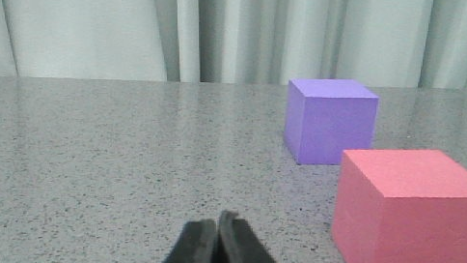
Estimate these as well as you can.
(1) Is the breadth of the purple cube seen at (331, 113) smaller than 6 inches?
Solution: Yep
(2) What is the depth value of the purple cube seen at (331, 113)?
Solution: 15.2 inches
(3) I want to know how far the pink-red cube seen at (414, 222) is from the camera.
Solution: 9.1 inches
